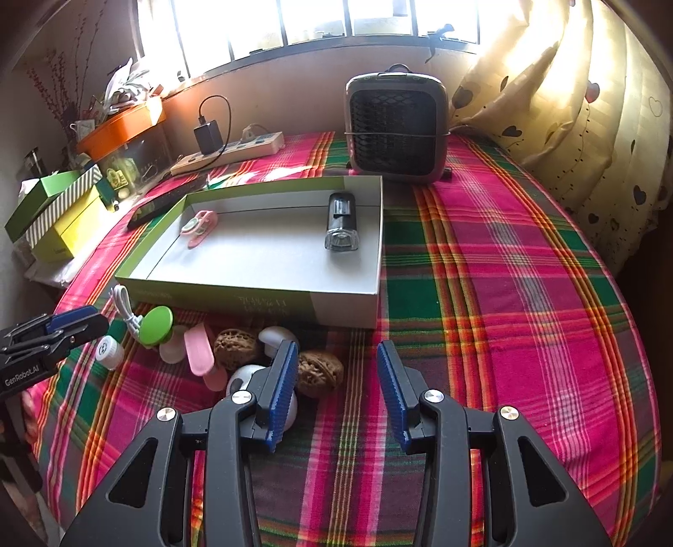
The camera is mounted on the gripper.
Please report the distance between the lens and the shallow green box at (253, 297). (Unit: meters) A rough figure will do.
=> 0.16 meters.
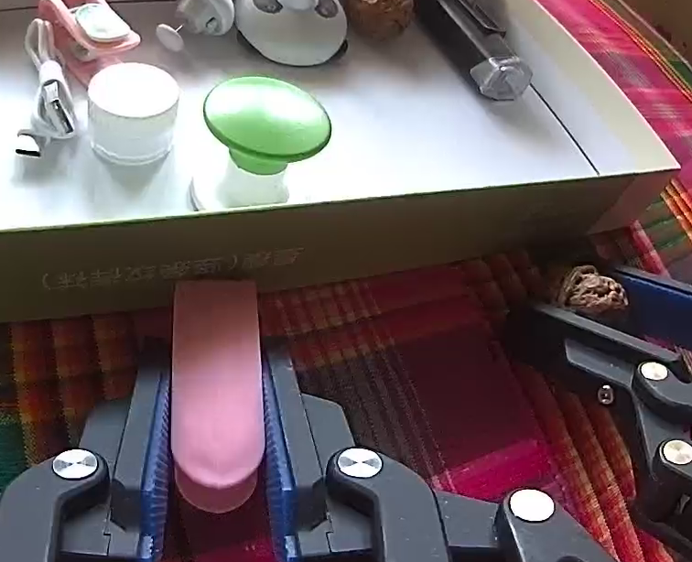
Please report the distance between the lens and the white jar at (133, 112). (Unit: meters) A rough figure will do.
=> 0.14 meters.
